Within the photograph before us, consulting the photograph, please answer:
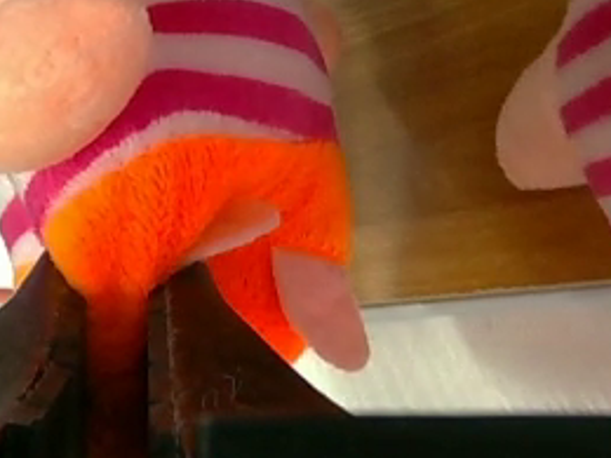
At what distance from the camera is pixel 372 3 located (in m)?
0.244

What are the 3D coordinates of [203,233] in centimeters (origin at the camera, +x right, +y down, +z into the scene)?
(-1.3, 0.0, 11.5)

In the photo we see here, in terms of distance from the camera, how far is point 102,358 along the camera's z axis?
10.8cm

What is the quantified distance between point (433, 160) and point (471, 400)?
0.056m

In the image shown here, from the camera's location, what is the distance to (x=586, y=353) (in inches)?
8.41

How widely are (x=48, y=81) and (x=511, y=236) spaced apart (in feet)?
0.449

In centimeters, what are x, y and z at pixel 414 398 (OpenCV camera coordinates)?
(2.5, 4.0, 23.8)

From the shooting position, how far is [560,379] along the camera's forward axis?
8.54 inches

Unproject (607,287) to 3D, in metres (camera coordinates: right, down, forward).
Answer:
(0.063, 0.012, 0.212)

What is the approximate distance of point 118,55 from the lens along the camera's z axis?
4.14 inches

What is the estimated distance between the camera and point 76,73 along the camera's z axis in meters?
0.102

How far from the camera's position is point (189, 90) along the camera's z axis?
0.112 meters

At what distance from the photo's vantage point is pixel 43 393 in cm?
8.2

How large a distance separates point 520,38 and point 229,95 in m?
0.120

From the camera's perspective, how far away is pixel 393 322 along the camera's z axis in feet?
0.798
